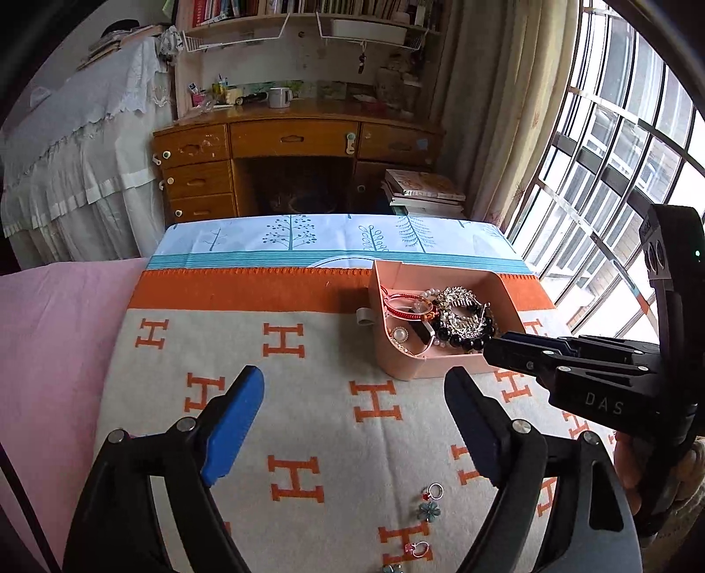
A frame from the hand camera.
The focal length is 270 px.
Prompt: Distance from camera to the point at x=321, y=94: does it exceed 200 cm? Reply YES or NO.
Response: NO

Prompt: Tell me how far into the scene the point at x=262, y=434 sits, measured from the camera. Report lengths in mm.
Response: About 221 mm

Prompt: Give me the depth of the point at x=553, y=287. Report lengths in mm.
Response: About 749 mm

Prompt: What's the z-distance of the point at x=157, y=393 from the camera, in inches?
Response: About 8.9 in

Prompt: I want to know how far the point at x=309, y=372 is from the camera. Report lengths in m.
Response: About 0.271 m

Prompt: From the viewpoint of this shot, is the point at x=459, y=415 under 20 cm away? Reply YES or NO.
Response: YES

